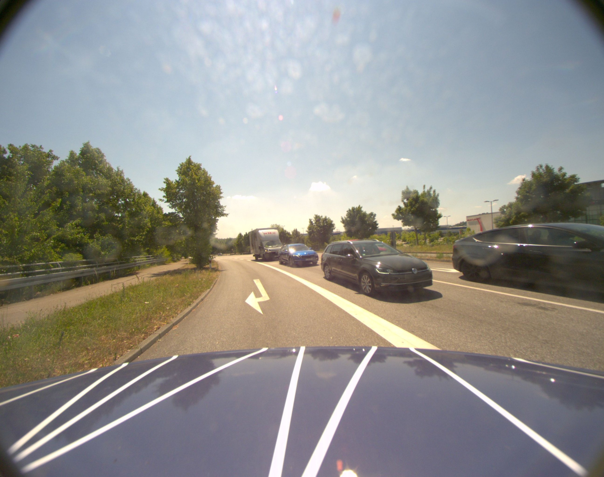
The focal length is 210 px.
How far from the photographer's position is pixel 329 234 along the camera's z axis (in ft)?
164

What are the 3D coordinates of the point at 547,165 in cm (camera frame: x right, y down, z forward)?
(2438, -752, 2116)

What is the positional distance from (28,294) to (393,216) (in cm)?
3177

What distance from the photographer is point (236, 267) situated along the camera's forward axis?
17.5m

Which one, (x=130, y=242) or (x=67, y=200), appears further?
(x=130, y=242)

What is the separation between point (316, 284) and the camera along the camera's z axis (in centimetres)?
806

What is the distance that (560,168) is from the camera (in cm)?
2079

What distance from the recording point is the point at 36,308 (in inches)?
249

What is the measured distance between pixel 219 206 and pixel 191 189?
217 cm

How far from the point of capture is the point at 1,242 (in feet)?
23.2

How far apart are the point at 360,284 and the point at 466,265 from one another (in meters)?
3.45

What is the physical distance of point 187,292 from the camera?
7.05 meters

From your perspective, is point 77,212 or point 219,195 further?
point 219,195

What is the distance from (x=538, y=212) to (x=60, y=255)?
3778 centimetres

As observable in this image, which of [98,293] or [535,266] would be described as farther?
[98,293]

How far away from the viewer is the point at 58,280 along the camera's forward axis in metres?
8.45

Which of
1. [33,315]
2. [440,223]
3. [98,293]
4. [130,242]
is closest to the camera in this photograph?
[33,315]

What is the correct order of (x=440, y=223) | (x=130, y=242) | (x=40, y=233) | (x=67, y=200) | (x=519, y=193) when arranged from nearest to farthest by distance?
(x=40, y=233), (x=67, y=200), (x=130, y=242), (x=519, y=193), (x=440, y=223)

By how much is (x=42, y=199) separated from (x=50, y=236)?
7.65 ft

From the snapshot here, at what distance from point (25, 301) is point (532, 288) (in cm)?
1507

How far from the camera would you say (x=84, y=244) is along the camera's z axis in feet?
34.0

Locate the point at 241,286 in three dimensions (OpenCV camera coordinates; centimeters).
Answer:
(-260, 189, 887)

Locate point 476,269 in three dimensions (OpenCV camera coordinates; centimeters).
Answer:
(502, 83, 616)
